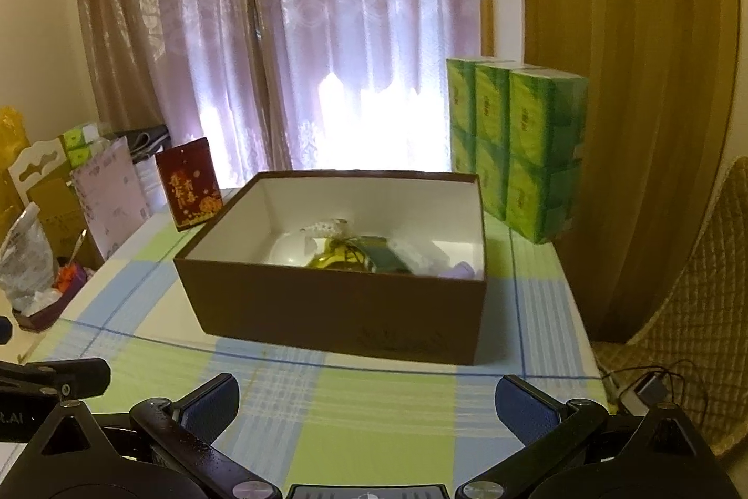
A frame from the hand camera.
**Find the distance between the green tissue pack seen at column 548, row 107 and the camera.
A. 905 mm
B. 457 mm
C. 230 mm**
B

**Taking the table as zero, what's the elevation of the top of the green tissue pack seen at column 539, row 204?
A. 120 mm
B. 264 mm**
A

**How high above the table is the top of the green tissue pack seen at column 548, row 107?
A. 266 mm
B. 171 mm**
A

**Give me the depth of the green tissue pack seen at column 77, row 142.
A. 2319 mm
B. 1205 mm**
B

